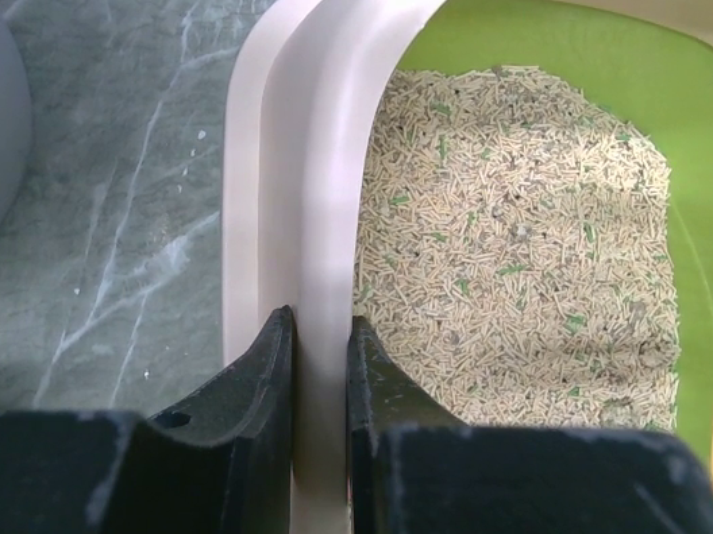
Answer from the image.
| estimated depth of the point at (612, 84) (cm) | 29.1 |
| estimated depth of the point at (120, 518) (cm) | 3.7 |
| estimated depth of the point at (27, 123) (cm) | 23.4 |
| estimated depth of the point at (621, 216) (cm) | 30.8 |
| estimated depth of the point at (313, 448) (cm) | 12.4 |
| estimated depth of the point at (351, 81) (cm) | 12.5 |
